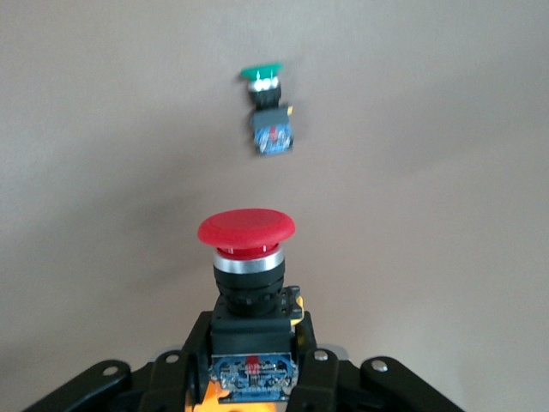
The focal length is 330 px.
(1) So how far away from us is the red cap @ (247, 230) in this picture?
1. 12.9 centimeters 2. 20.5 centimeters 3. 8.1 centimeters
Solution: 1
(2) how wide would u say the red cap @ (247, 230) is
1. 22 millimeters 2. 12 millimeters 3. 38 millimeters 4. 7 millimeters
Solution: 3
